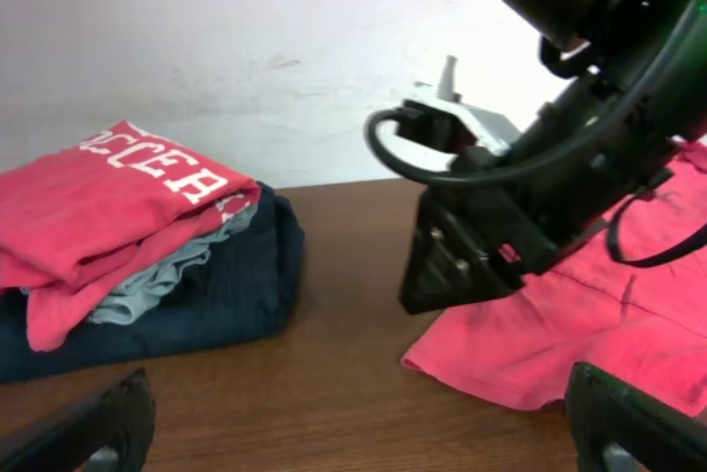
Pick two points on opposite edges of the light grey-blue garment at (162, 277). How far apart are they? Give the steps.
Real span ≈ 17.3 cm
Edges: (96, 323), (252, 216)
Apparent span = √((252 − 96)² + (323 − 216)²) = 189 px
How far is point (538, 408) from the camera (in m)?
0.28
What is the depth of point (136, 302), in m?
0.32
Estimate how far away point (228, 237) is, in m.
0.42
